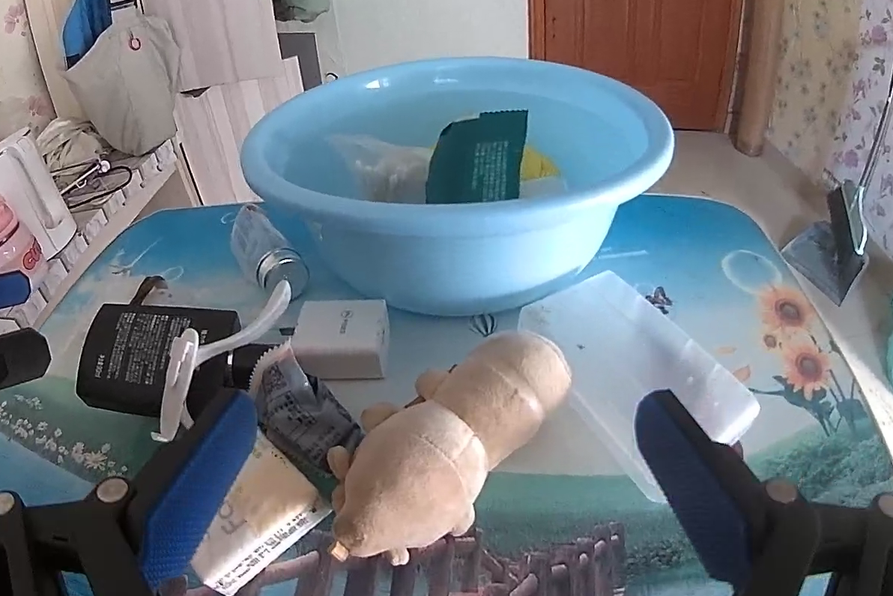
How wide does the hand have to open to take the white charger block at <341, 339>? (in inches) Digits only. 1.9
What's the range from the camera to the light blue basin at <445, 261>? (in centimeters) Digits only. 20.2
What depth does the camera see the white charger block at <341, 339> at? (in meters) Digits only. 0.211
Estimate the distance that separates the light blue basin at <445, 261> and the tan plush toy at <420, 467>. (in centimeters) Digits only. 9.4
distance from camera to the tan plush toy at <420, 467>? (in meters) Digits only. 0.134
